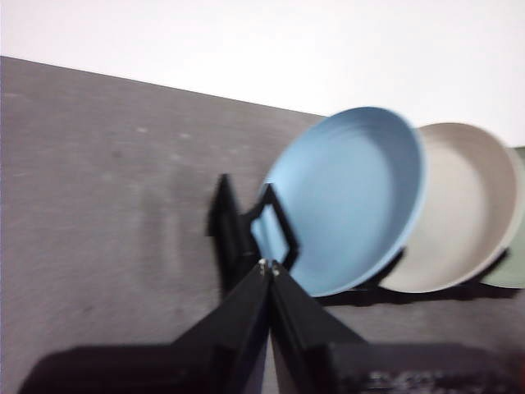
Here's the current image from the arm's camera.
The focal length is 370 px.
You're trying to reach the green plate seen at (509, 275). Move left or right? Looks like right.
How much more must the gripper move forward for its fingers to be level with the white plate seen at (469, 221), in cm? 23.5 cm.
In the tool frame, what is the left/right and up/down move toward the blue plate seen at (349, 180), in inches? The alignment correction needed for the blue plate seen at (349, 180) in the end effector's frame is 3.3 in to the right and 1.9 in down.
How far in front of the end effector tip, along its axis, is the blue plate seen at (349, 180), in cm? That'd be 25.7 cm.
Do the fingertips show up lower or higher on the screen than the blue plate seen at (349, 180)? The fingertips are lower in the picture.
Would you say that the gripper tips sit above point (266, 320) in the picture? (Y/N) Y.
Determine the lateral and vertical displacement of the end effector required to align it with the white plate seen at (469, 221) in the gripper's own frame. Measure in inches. It's 8.1 in to the right and 3.3 in down in the gripper's frame.
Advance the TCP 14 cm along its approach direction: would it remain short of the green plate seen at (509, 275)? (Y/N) Y.
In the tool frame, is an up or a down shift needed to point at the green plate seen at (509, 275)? In the gripper's own frame, pointing straight at the green plate seen at (509, 275) requires the gripper to move down.
